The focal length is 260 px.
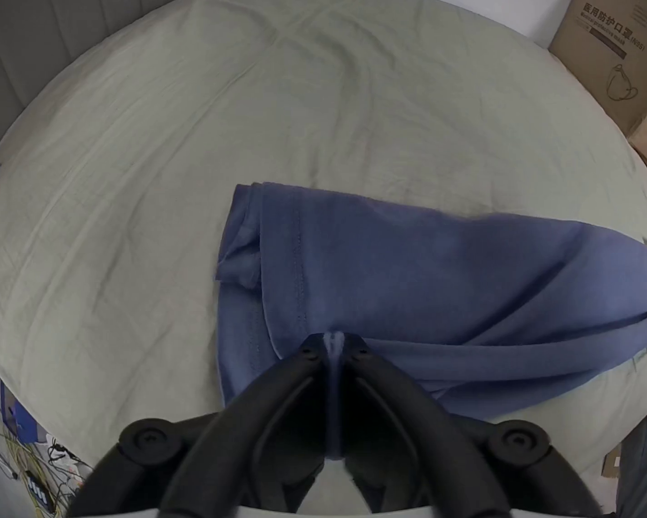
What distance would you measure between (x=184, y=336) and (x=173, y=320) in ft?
0.035

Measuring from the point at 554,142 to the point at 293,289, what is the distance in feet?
1.157

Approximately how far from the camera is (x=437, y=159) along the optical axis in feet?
0.582

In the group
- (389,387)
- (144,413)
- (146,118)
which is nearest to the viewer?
(389,387)

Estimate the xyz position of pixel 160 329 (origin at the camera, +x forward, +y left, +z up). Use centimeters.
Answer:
(12.0, 8.7, -4.0)

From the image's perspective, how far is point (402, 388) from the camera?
7.1 cm

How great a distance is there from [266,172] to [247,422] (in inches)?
5.70

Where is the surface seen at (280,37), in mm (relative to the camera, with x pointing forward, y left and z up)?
(247, 61, 283)

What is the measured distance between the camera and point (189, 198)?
0.150 m

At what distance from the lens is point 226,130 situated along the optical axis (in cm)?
17.5

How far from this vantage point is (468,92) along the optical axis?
0.738ft

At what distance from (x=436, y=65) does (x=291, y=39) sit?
192 mm

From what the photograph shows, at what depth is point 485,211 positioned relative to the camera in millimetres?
162

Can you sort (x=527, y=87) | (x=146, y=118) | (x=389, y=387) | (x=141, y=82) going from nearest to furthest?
(x=389, y=387) < (x=146, y=118) < (x=141, y=82) < (x=527, y=87)

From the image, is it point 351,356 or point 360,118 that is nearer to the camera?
point 351,356

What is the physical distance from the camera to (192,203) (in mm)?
149

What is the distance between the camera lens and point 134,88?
20.2cm

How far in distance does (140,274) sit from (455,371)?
182 millimetres

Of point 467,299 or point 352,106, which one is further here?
point 352,106

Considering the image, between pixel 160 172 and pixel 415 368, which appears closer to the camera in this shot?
pixel 415 368

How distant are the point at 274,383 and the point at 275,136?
16.4 cm

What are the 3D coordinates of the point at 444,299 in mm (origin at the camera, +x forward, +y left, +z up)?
(132, -66, -24)

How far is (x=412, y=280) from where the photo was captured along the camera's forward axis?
0.437 feet
